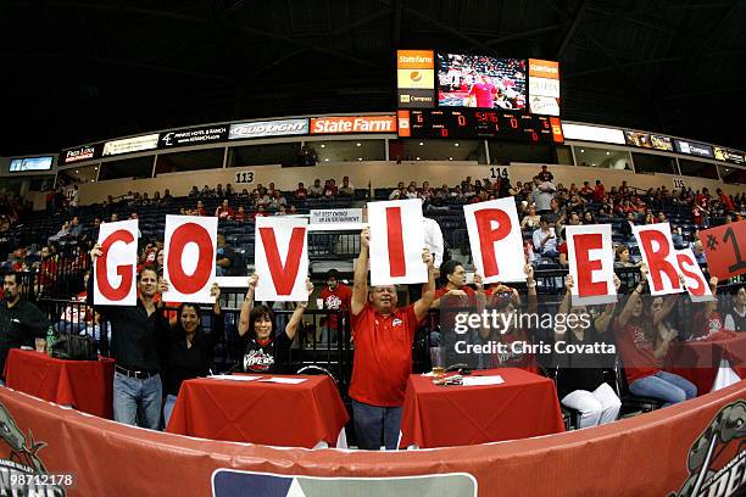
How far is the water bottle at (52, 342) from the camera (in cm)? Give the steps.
Edge pixels: (53, 327), (50, 355)
Actual size ≈ 27.6 cm
Apparent size = √((53 − 50)² + (355 − 327)²) = 28 px
Focal length ≈ 450 px
Distance = focal length × actual size / apparent size = 450 × 27.6 / 28 = 443.6 cm
